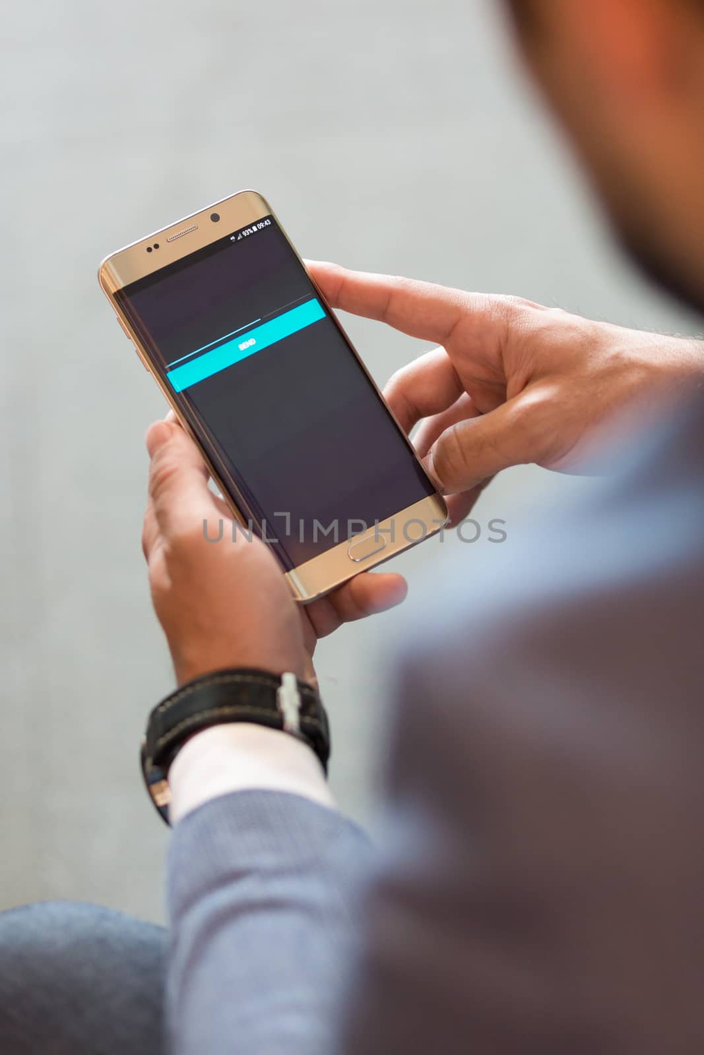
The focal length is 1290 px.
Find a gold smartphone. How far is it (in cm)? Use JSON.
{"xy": [272, 393], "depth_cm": 51.6}
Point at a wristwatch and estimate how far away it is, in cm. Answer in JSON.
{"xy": [226, 709], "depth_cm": 40.8}
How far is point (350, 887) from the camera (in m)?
0.369
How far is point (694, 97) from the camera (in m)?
0.359
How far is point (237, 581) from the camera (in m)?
0.445
